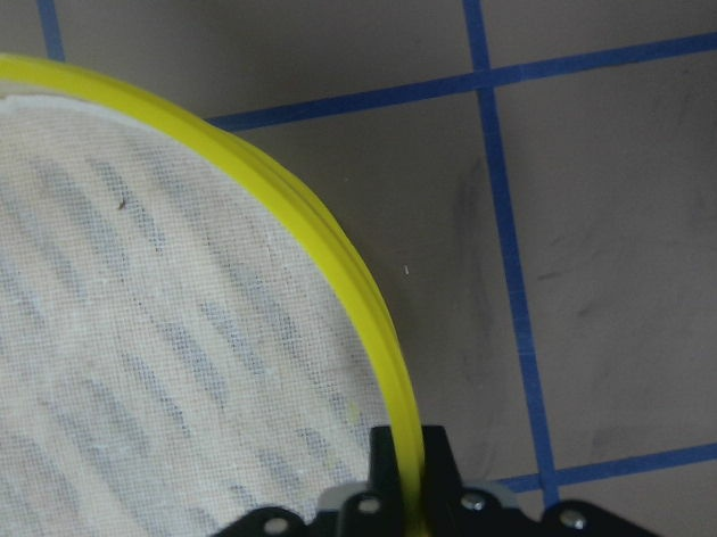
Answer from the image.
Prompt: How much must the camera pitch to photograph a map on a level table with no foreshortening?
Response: about 4 degrees

